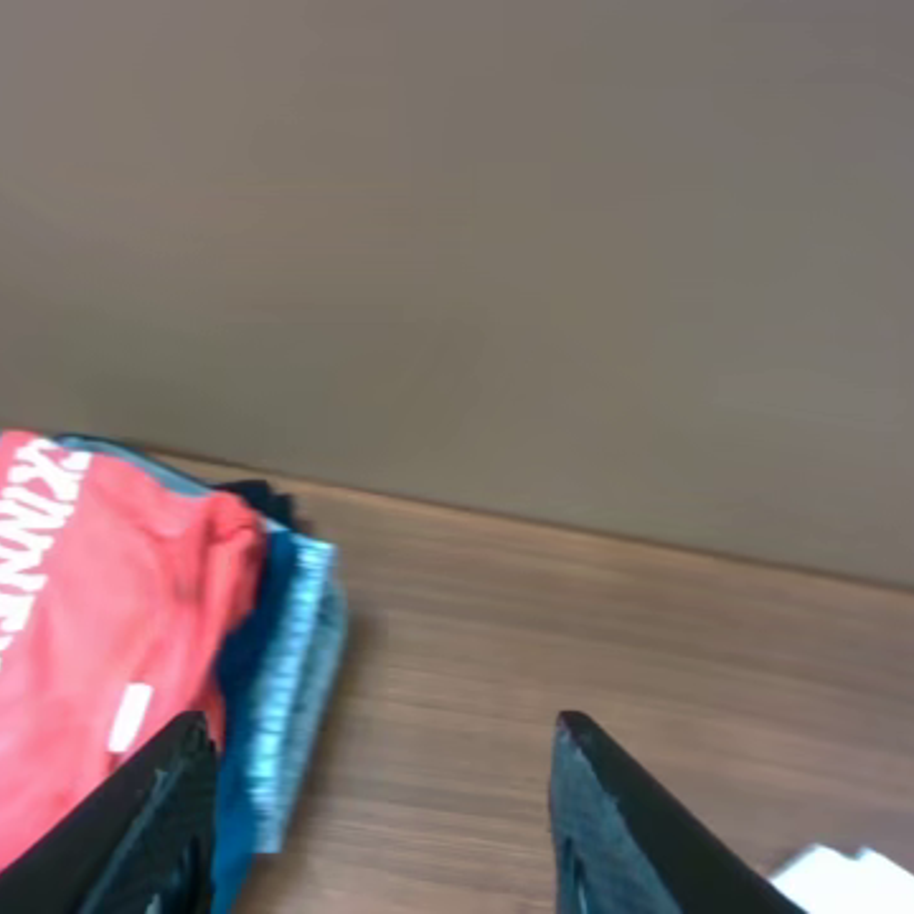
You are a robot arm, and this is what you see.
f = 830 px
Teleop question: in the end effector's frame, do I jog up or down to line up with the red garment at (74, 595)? down
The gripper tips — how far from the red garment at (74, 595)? 40.1cm
